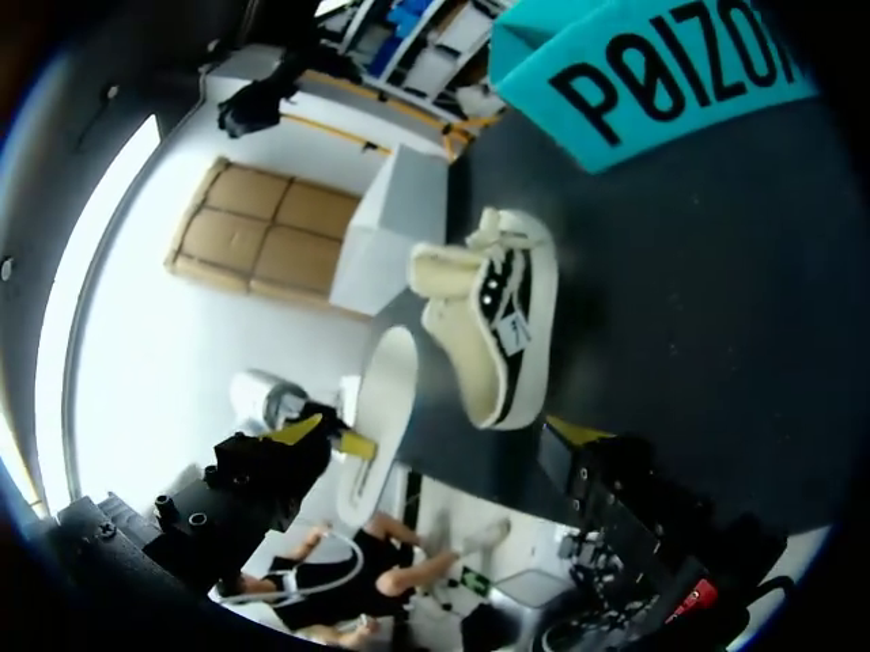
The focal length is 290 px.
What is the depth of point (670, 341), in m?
0.17
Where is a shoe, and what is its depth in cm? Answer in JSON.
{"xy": [491, 291], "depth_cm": 25.6}
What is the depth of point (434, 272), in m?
0.30
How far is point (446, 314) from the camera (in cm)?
31.0
